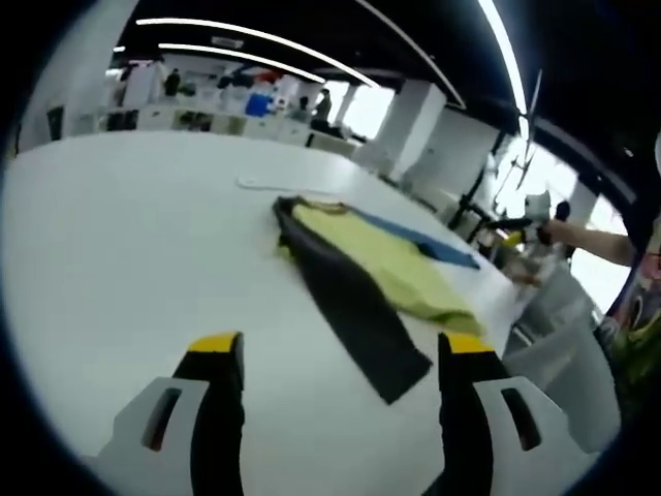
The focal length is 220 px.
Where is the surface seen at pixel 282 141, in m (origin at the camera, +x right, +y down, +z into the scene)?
(-0.632, -1.146, 2.222)

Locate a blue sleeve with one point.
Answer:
(429,243)

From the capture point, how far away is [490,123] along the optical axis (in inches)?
129.72

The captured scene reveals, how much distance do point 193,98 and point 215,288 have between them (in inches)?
90.58

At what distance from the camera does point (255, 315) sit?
0.207m

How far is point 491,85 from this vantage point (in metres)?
2.299

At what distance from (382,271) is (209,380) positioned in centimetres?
29.3

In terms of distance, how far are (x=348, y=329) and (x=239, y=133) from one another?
2.455 meters

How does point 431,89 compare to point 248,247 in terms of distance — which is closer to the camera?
point 248,247

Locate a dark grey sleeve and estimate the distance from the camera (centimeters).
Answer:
(351, 310), 25.8 centimeters

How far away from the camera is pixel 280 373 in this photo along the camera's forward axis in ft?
0.544

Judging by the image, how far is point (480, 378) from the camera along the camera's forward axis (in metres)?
0.063

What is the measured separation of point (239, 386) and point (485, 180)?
1.217 metres

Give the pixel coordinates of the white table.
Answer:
(124, 238)

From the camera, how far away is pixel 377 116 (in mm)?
4792

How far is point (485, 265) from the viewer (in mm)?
651

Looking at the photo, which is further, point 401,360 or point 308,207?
point 308,207

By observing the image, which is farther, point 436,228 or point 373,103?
point 373,103

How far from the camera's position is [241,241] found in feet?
0.971

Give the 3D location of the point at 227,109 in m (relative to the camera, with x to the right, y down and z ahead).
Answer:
(-1.176, -1.419, 1.786)
